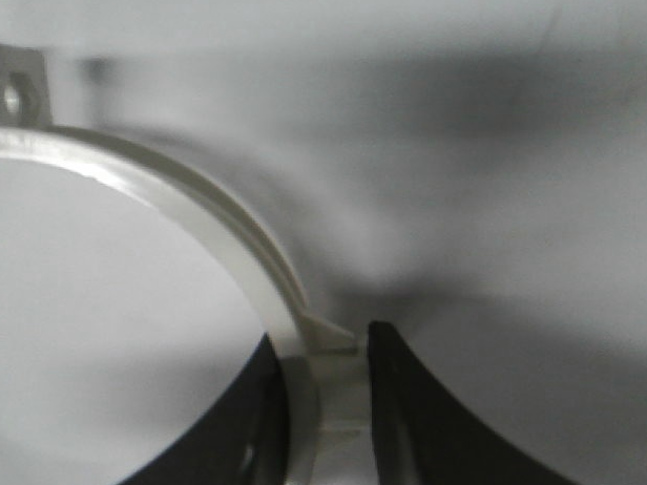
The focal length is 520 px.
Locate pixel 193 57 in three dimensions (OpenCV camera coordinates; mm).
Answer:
(-31, -44, 122)

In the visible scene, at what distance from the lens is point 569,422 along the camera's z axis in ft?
0.44

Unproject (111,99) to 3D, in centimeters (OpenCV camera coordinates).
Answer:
(-5.1, -3.4, 12.4)

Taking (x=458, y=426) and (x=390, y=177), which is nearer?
(x=458, y=426)

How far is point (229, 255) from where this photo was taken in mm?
98

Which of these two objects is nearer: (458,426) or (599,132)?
(458,426)

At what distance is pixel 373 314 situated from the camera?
0.431 ft

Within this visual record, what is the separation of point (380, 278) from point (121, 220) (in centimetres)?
6.6

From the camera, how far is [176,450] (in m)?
0.07

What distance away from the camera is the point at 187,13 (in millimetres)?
120

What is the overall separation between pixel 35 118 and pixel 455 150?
0.318 feet

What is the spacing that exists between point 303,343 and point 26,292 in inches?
3.12

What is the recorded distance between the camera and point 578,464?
136 millimetres

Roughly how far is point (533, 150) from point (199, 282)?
0.09m

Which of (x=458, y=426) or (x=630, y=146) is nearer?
(x=458, y=426)

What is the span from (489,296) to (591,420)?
0.137 ft

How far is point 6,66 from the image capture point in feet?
0.37

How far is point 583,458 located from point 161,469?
0.377 ft

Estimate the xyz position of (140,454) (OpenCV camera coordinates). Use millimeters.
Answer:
(-48, 56, 139)

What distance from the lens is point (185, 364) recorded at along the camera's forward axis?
13.4 cm

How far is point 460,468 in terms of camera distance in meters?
0.06
